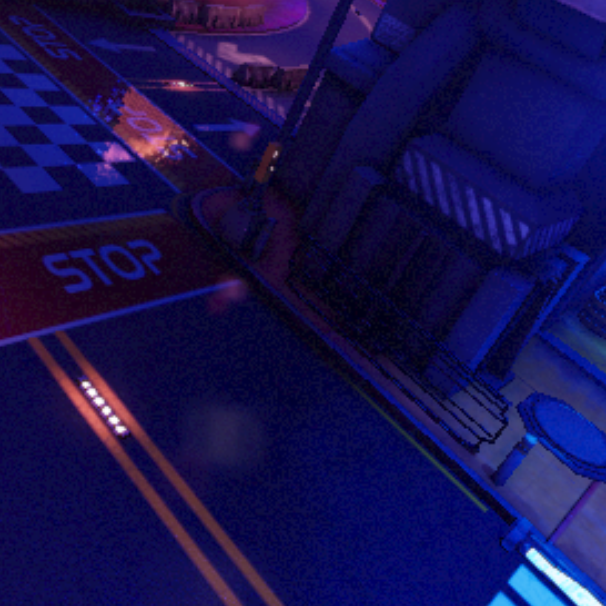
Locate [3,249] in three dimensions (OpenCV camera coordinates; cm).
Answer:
(-534, -98, 1215)

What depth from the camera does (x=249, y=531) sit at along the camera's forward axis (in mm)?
10001

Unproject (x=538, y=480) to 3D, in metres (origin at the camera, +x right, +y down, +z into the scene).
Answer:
(4.05, 2.98, 13.49)

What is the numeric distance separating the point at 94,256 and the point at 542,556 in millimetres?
9009

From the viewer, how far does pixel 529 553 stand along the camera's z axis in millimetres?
12047

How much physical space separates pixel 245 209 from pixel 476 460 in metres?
6.56

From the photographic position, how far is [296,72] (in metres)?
26.9

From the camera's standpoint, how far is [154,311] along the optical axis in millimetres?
12689

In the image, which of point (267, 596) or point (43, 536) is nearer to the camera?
point (43, 536)

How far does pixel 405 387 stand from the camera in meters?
13.8

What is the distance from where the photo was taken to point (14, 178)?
14.0 metres

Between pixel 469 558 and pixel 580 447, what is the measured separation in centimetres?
446

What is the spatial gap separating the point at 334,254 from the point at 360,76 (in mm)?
4474

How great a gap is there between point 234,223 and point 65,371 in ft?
18.8

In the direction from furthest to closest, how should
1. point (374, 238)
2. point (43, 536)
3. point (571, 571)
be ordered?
point (374, 238) → point (571, 571) → point (43, 536)

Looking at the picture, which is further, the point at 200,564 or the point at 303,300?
the point at 303,300

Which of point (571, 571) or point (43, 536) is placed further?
point (571, 571)

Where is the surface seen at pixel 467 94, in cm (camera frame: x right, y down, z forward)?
(308, -402, 1339)

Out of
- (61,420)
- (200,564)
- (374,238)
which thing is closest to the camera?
(200,564)

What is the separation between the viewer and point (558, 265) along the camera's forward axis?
49.6 ft

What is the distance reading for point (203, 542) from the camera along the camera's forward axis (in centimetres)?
952

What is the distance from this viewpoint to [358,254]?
1474 centimetres

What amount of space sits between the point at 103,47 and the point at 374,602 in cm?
1897
